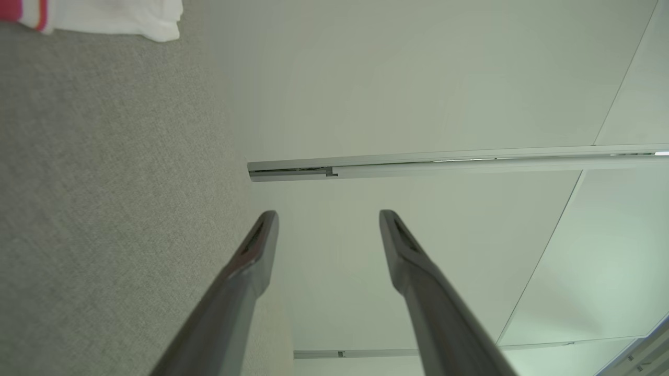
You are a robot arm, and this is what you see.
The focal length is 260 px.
real distance the surface at (315, 239) to the surface at (390, 360)	34 in
true distance the surface at (278, 55) to the surface at (229, 163)	16 in
the surface at (315, 239) z distance from camera	36 in
